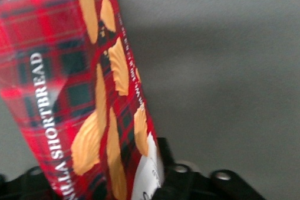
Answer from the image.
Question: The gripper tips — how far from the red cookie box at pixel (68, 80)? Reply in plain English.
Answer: The straight-line distance between the gripper tips and the red cookie box at pixel (68, 80) is 9.6cm.

